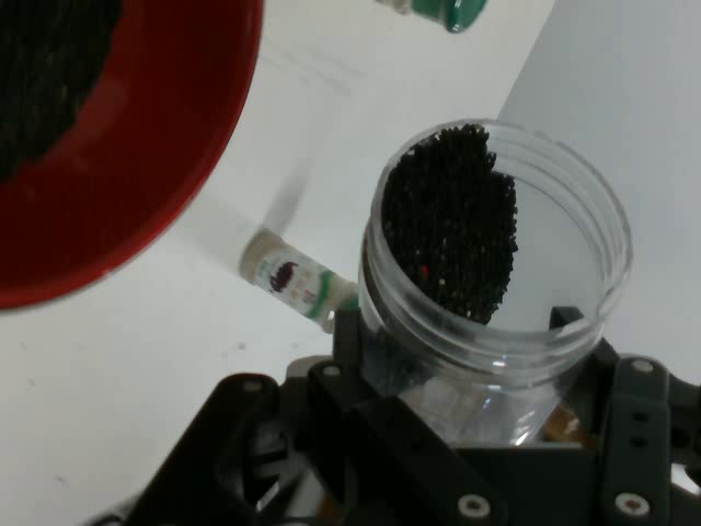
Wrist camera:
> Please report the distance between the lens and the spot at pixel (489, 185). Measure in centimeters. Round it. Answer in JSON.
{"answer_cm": 18}
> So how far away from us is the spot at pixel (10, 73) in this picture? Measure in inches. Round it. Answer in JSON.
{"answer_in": 9}
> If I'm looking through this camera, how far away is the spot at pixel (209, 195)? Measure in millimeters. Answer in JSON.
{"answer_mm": 374}
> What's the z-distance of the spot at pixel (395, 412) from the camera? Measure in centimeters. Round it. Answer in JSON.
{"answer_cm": 12}
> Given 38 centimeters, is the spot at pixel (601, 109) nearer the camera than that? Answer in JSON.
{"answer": false}
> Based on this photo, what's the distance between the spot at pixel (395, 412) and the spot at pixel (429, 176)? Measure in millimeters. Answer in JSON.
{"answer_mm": 80}
